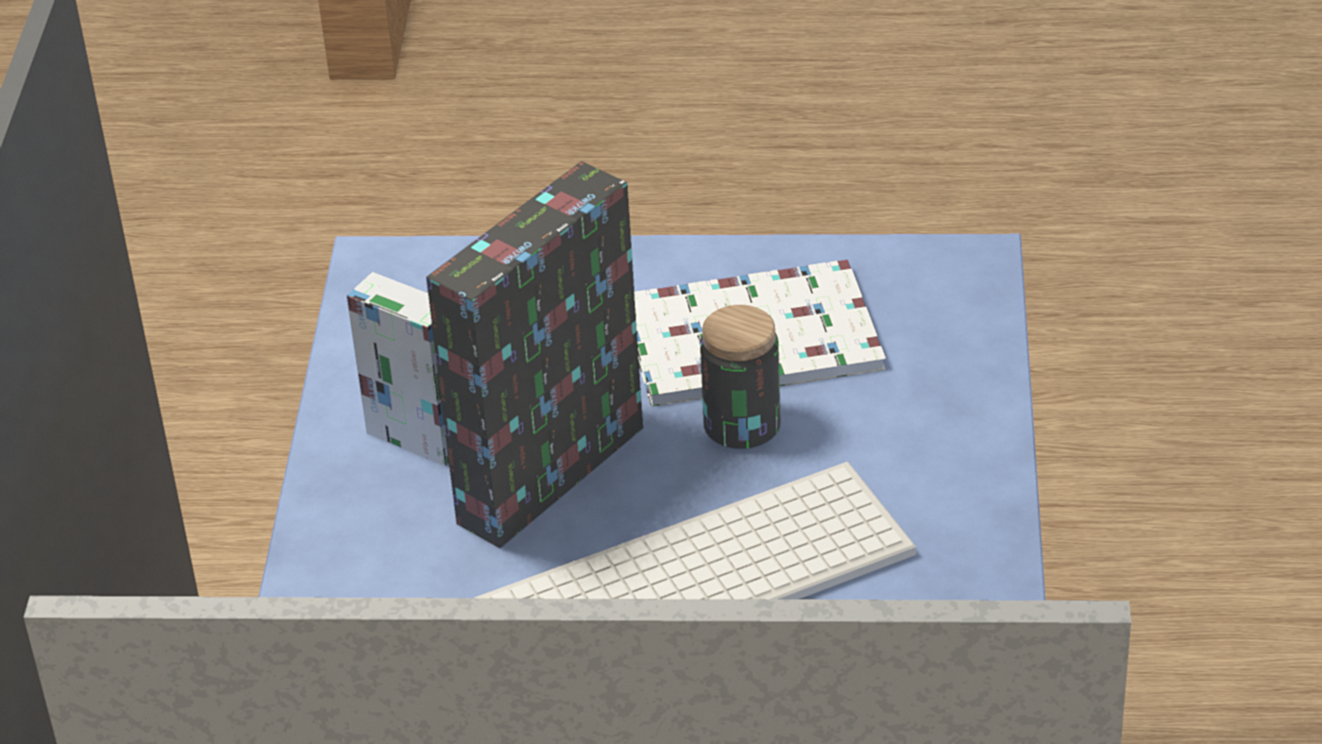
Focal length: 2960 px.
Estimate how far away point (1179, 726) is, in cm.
369.2
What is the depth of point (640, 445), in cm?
282.0
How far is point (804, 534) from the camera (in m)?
2.697
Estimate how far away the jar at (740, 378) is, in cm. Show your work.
True size: about 13.9 cm
Edge pixels: (737, 304), (743, 448)
Size in pixels = sqrt((743 - 737)^2 + (448 - 304)^2) = 144 px
Depth = focal length * true size / size in pixels = 2960 * 13.9 / 144 = 285.7 cm
